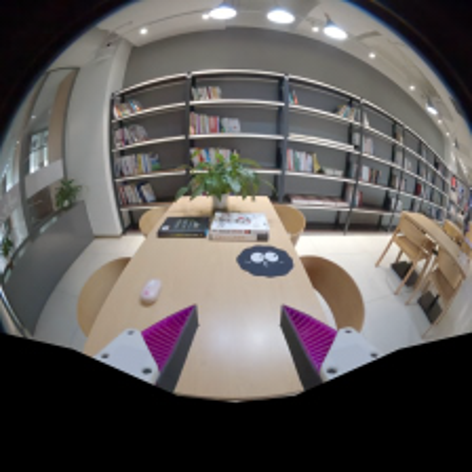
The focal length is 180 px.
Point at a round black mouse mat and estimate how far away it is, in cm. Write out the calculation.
Pixel: (264, 262)
Endpoints: (239, 262), (291, 262)
Span in pixels = 291 − 239 = 52 px
Physical span ≈ 20.7 cm
Depth = focal length × physical span ÷ span in pixels = 180 × 20.7 ÷ 52 = 71.7 cm
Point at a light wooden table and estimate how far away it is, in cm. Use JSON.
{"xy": [222, 317], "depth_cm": 47.9}
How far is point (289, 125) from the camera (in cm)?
200.7
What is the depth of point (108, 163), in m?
1.861
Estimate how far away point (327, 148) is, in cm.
213.1
